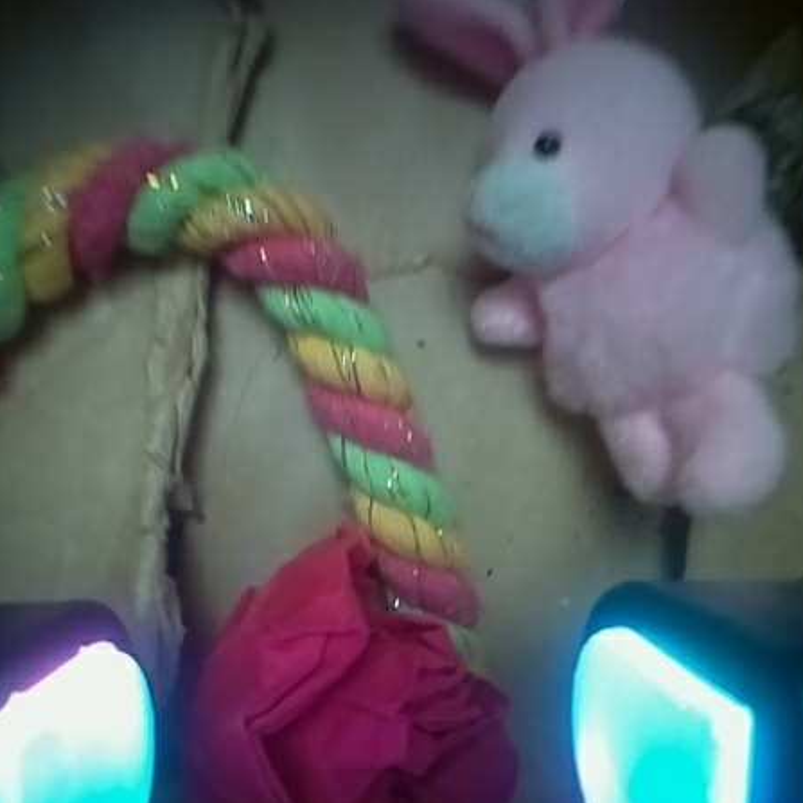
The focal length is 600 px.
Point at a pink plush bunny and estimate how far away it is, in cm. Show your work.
Pixel: (640, 239)
Edges: (501, 267), (763, 206)
Apparent size = √((763 - 501)² + (267 - 206)²) = 269 px
True size ≈ 4.0 cm
Distance from the camera = focal length · true size / apparent size = 600 · 4.0 / 269 = 8.9 cm
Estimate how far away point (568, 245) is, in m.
0.09
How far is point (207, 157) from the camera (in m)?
0.10
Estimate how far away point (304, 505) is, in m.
0.12
